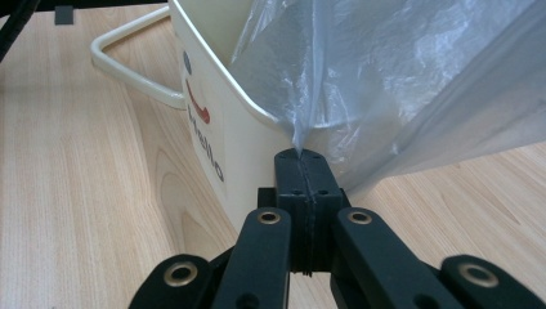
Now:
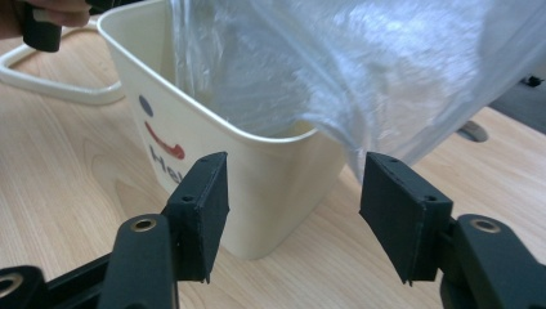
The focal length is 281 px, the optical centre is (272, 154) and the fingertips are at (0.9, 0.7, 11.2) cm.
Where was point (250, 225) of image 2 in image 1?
out of view
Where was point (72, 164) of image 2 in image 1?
[142, 178]
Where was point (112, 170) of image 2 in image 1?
[181, 196]
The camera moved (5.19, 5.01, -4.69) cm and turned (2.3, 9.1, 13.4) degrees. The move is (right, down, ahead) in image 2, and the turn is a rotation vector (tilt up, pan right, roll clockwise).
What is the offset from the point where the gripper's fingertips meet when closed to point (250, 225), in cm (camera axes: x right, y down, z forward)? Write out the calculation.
Match in image 1: out of view, so can't triangulate
Depth ~ 18.8 cm
Right of the camera = (x - centre x) * depth / focal length = (250 - 272) * 18.8 / 281 = -1.5 cm
Down from the camera = (y - centre y) * depth / focal length = (225 - 154) * 18.8 / 281 = 4.8 cm
From the fingertips = (right, down, depth) - fingertips = (-1.5, 4.8, 18.8) - (0.9, 0.7, 11.2) = (-2.4, 4.1, 7.6) cm
Between the fingers? no
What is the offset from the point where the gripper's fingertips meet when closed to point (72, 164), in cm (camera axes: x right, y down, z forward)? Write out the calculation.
Match in image 1: (142, 178)
Lens distortion: small
Without the rotation = (142, 178) rotated by (-2.3, -9.1, -13.4) degrees = (94, 230)
Parallax in y = 230 - 164 = 66 px
Pixels from centre = 230 - 154 = 76 px
Depth = (focal length * move down - pixels from centre * move ahead) / parallax = (281 * 5.01 - 76 * (-4.69)) / 66 = (1407.81 - (-356.44)) / 66 = 1764.25 / 66 = 26.7 cm
Right of the camera = (x - centre x) * depth / focal length = (72 - 272) * 26.7 / 281 = -19.0 cm
Down from the camera = (y - centre y) * depth / focal length = (164 - 154) * 26.7 / 281 = 1.0 cm
From the fingertips = (right, down, depth) - fingertips = (-19.0, 1.0, 26.7) - (0.9, 0.7, 11.2) = (-19.9, 0.3, 15.5) cm
Between the fingers? no
